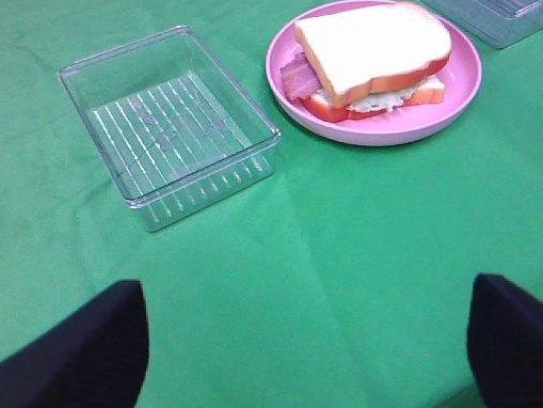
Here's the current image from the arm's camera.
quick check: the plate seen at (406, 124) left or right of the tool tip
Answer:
right
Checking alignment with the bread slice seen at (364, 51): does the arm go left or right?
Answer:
right
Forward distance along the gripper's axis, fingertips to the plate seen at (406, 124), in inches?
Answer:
14.9
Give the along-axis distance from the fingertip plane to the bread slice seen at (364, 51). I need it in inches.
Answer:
15.8
